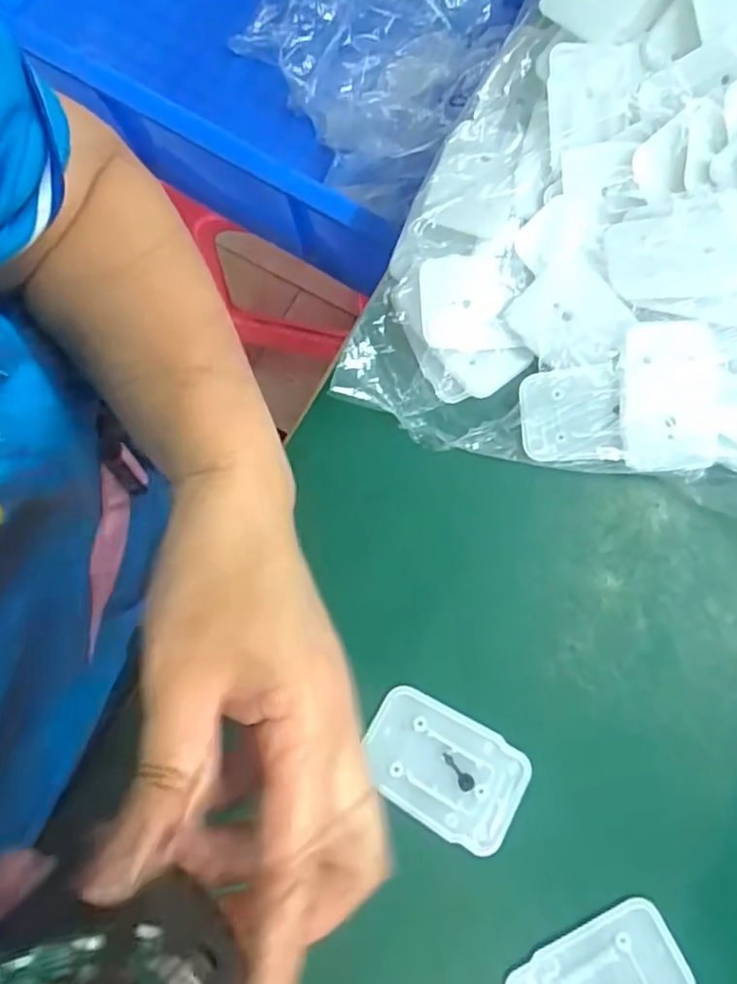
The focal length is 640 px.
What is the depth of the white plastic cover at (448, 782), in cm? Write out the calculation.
Endpoints: (366, 731), (516, 812)
Physical span ≈ 7.4 cm
Span in the image = √((516 - 366)² + (812 - 731)²) = 170 px
Distance = focal length × physical span / span in the image = 640 × 7.4 / 170 = 27.9 cm
